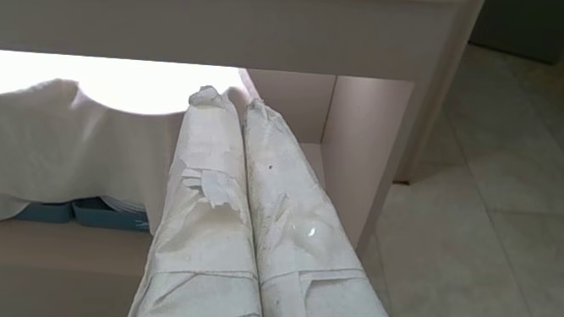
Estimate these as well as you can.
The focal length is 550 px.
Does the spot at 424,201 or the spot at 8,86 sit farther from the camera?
The spot at 424,201.
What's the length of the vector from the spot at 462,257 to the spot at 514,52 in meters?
About 1.04 metres.
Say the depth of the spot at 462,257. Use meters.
About 1.48 metres.
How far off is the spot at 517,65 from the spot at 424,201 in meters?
About 0.81 metres.
